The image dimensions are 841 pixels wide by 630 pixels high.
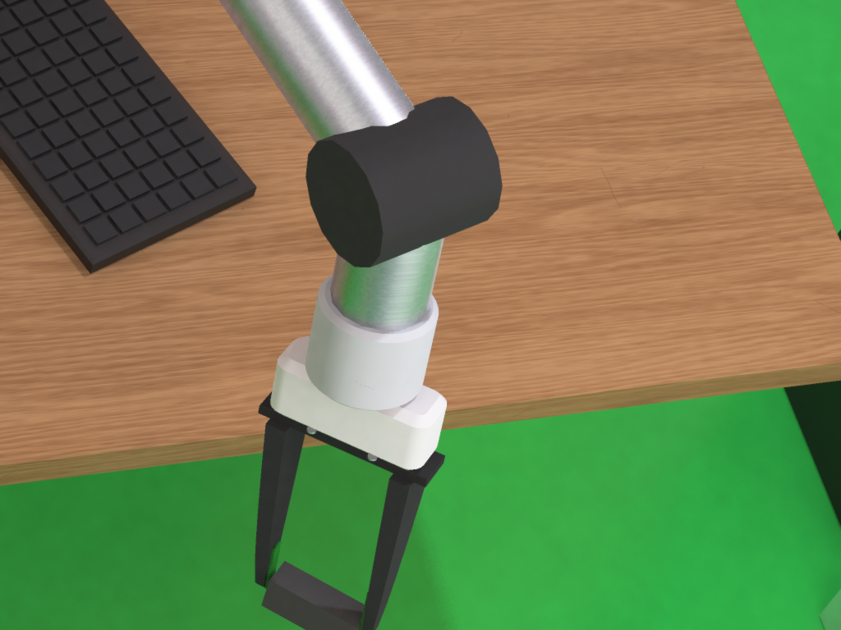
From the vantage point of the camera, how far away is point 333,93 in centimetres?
115.0

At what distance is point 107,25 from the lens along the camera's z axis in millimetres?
1687

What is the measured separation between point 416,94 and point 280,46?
1.924 feet

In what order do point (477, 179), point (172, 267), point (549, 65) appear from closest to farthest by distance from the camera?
point (477, 179), point (172, 267), point (549, 65)

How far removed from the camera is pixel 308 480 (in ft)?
8.28

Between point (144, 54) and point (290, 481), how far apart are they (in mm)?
478

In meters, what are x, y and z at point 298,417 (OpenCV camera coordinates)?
(-0.060, 0.051, 1.247)

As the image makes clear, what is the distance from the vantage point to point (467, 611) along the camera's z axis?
8.153 feet

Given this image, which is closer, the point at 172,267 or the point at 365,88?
the point at 365,88

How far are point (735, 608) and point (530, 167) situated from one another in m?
0.96

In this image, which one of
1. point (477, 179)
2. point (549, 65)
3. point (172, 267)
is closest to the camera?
point (477, 179)

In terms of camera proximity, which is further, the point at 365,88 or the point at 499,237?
the point at 499,237

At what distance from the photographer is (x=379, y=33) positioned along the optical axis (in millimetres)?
1766

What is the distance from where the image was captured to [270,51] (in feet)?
3.82

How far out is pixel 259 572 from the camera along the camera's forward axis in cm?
133.1

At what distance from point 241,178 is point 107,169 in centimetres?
8.8

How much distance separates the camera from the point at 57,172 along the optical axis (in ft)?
5.28

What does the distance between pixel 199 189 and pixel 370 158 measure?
517 mm

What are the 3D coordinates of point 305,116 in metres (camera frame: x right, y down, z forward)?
(-0.053, -0.092, 1.163)

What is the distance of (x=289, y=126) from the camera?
5.573ft

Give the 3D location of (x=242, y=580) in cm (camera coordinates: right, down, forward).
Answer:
(-17.2, 25.8, 244.3)

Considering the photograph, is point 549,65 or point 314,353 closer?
point 314,353

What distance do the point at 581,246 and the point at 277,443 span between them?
1.599 ft
